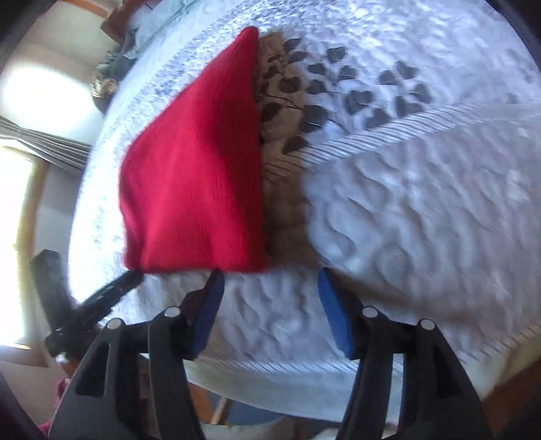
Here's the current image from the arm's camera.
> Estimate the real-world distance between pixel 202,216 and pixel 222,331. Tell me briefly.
Roughly 0.104 m.
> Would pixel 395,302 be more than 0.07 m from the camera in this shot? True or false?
true
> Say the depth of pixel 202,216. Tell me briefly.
Looks like 0.152 m.
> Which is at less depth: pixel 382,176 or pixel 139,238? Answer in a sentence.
That's pixel 382,176.
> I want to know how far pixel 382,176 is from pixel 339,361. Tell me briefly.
Looks like 0.129 m.
